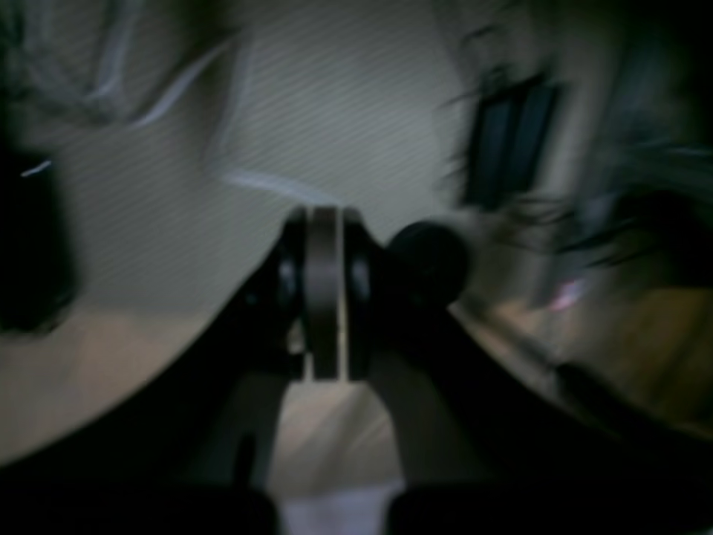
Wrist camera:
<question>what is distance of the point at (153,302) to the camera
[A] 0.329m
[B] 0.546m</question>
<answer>B</answer>
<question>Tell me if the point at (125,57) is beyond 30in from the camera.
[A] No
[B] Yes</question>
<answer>A</answer>
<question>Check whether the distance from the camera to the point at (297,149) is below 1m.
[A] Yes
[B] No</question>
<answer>A</answer>
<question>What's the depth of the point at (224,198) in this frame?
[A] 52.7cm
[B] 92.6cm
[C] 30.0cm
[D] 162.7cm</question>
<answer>A</answer>
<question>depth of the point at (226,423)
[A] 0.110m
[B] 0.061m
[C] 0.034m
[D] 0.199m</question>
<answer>B</answer>
